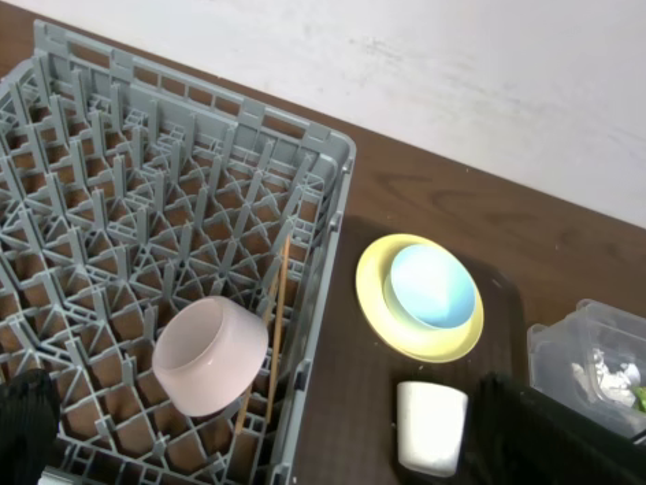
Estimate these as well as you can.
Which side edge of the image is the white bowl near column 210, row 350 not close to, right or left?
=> right
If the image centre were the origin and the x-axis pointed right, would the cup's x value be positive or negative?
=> positive
